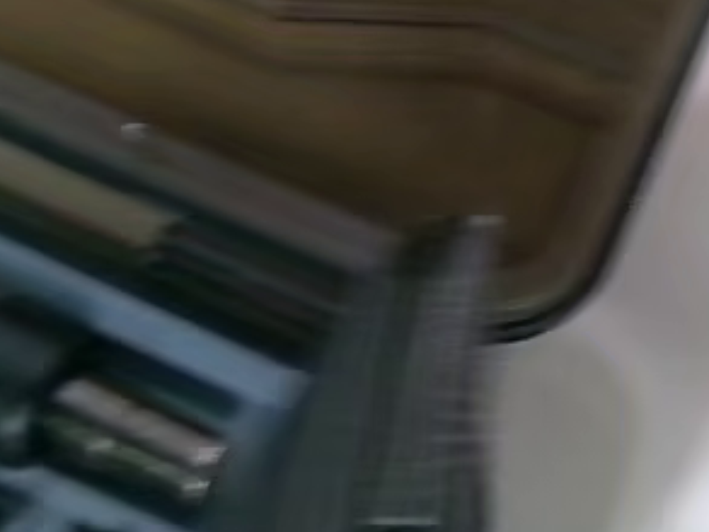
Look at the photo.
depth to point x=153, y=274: 10.6 centimetres
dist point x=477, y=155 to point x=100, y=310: 4.6 centimetres
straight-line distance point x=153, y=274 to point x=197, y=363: 1.1 centimetres
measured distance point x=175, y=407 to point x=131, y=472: 0.8 centimetres
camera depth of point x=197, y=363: 10.3 centimetres
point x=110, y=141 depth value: 11.0 centimetres
